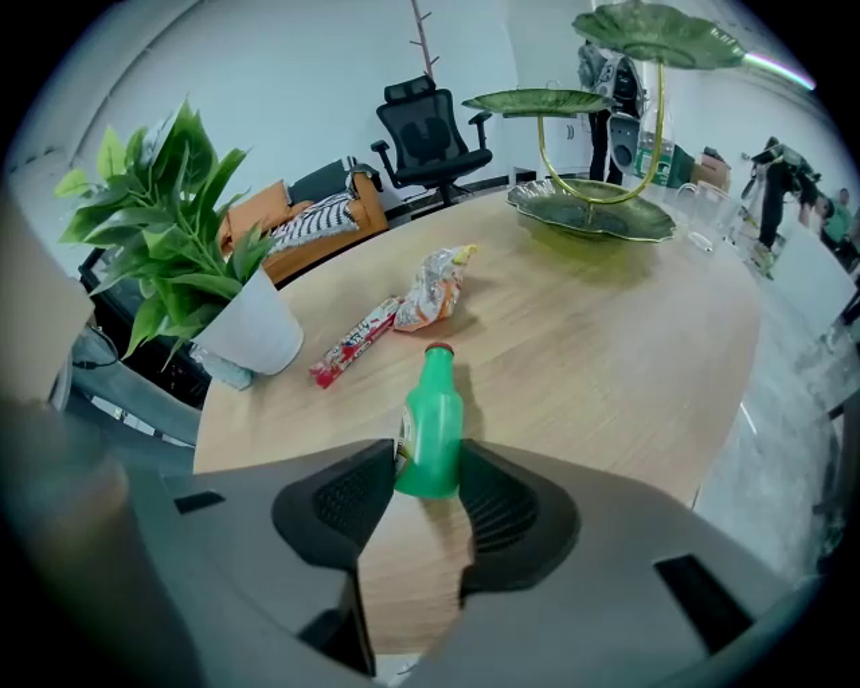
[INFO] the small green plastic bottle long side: 0.087 m
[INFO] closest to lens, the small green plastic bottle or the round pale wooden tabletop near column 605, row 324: The small green plastic bottle
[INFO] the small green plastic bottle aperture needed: 0.033 m
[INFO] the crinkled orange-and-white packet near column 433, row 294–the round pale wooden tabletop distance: 0.154 m
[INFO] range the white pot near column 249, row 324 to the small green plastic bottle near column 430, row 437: 0.190 m
